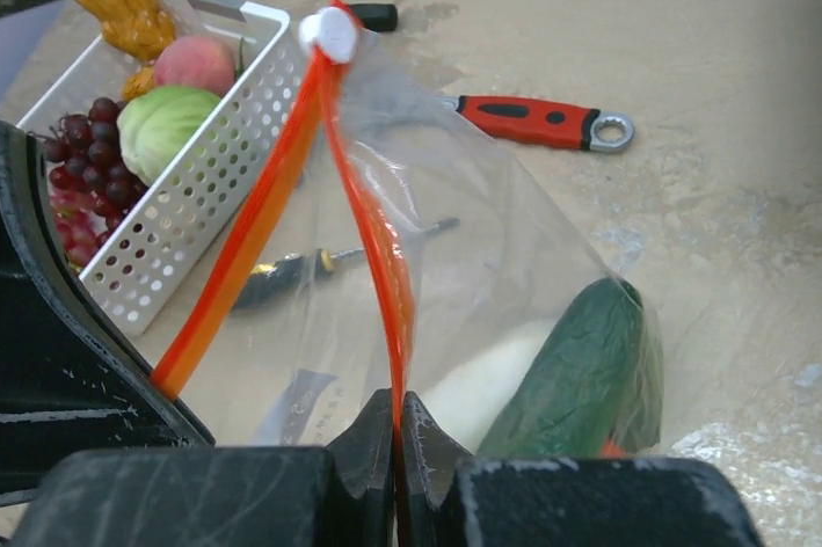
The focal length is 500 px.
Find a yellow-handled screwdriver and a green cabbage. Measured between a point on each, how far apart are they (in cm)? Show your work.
Yellow-handled screwdriver: at (277, 277), depth ≈ 40.0 cm
Green cabbage: at (165, 115), depth ≈ 38.5 cm
Difference in the image plane ≈ 15.1 cm
Depth difference = 40.0 − 38.5 = 1.5 cm
Distance = √(difference in the image plane² + depth difference²) = √(15.1² + 1.5²) = 15.2 cm
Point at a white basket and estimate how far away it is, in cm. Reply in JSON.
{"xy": [137, 269], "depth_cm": 37.3}
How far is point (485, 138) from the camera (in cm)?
39.0
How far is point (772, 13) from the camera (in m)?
0.369
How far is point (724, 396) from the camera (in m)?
0.277
